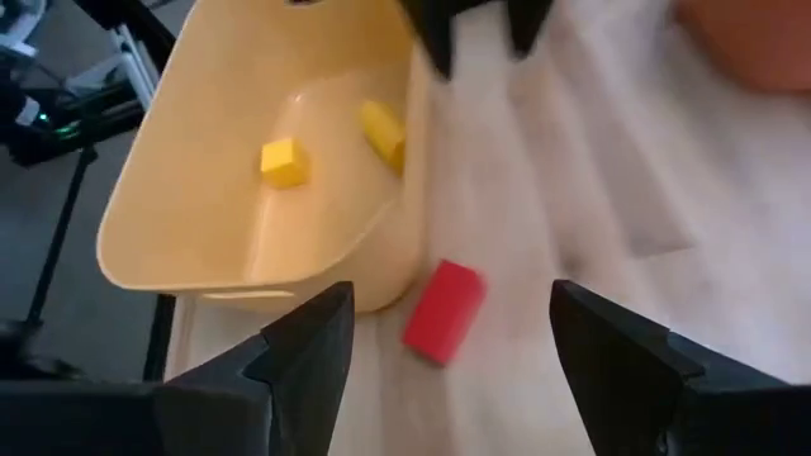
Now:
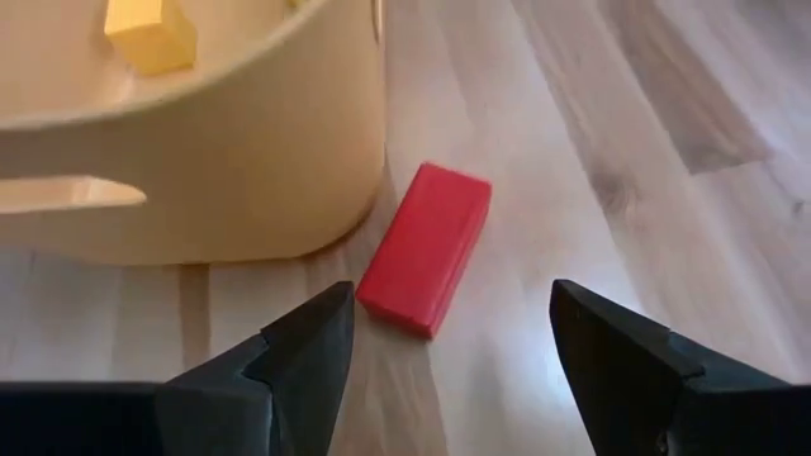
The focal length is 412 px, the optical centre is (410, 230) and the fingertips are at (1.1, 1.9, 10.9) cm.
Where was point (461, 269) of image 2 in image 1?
[467, 324]
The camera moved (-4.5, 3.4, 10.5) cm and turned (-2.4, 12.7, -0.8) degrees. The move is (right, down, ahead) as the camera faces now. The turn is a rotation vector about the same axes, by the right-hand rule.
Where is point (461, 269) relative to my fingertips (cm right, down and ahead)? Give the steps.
Match in image 1: (467, 324)
Lens distortion: small
Without the rotation = (467, 324) rotated by (2.4, -12.7, 0.8) degrees = (374, 306)
Shift in x = 374 − 461 = -87 px
Pixels from centre = 374 − 410 = -36 px
Depth = (focal length × move right − pixels from centre × move ahead) ÷ shift = (412 × (-4.5) − (-36) × 10.5) ÷ (-87) = (-1854 − (-378)) ÷ (-87) = -1476 ÷ (-87) = 17.0 cm
Right of the camera = (x − centre x) × depth ÷ focal length = (461 − 410) × 17.0 ÷ 412 = 2.1 cm
Down from the camera = (y − centre y) × depth ÷ focal length = (269 − 230) × 17.0 ÷ 412 = 1.6 cm
From the fingertips = (right, down, depth) − fingertips = (2.1, 1.6, 17.0) − (1.1, 1.9, 10.9) = (1.0, -0.3, 6.1) cm
If I closed now, would that point be between the fingertips? no
